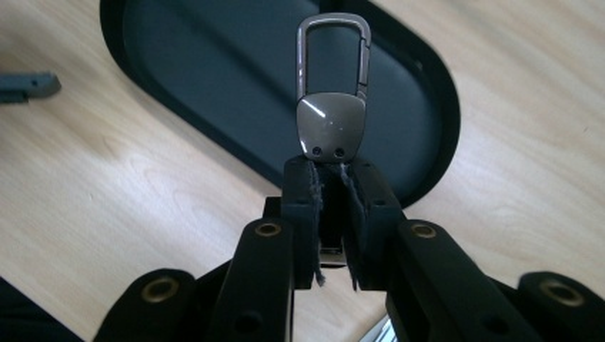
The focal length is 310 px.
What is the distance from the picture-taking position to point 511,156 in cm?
25.8

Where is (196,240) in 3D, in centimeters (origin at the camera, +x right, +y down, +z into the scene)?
(-8.6, 5.7, 25.2)

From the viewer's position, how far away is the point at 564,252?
0.254m

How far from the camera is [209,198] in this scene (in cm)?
25.4

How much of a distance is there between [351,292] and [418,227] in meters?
0.196

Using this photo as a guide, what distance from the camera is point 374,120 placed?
25.5cm

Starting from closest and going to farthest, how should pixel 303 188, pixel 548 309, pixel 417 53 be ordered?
pixel 548 309 < pixel 303 188 < pixel 417 53

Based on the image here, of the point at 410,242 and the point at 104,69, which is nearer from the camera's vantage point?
the point at 410,242

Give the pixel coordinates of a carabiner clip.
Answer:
[331, 93]

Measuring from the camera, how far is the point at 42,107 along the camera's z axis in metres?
0.257

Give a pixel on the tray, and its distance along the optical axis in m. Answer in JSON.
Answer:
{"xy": [216, 64], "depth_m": 0.257}

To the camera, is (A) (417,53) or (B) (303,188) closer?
(B) (303,188)

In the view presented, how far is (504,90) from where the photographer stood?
26.1 cm

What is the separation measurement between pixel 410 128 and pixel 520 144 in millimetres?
95

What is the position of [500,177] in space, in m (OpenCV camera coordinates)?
(0.165, 0.006, 0.257)

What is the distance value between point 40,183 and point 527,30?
43.0 cm

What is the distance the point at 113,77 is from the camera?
258 millimetres

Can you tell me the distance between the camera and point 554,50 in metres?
0.263

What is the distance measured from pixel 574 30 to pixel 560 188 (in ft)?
0.448
